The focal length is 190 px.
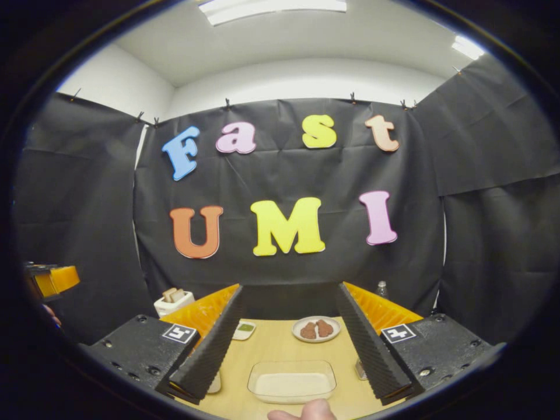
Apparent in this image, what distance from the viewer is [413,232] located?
0.86 metres

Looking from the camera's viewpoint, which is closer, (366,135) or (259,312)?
(259,312)

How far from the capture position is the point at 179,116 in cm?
95.0

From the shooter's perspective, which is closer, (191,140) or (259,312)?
(259,312)

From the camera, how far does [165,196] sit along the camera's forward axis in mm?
909

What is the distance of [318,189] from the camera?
96.3 cm

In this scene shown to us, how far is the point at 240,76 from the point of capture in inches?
53.39

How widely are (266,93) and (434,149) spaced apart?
1356 mm

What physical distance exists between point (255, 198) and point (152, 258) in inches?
27.73

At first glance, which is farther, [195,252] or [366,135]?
[366,135]

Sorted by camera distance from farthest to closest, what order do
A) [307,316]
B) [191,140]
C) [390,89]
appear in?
[390,89] → [191,140] → [307,316]

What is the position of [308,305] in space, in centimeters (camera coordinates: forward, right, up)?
(84.1, 14.2, -55.8)

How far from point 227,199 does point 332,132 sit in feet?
2.46

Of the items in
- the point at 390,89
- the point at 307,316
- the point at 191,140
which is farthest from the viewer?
the point at 390,89

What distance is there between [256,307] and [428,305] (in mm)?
1066

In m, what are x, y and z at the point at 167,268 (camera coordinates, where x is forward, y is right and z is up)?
(0.843, -0.620, -0.355)

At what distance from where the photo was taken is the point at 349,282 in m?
0.85

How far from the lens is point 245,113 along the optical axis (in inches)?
40.47

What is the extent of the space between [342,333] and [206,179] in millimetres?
1075

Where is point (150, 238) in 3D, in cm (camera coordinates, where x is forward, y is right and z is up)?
(85.4, -72.1, -17.2)

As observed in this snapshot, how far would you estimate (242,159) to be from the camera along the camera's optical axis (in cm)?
98.2

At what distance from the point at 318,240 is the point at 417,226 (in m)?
0.60

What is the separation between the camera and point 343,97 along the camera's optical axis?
1081mm
